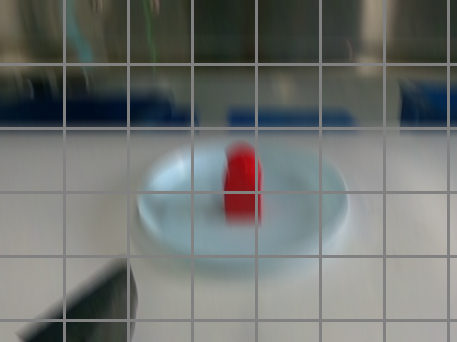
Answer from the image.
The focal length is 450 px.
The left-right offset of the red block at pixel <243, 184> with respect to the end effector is 4.2 cm left.
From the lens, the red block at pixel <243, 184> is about 37.1 cm away.
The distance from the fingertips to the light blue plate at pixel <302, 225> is 28.6 cm.
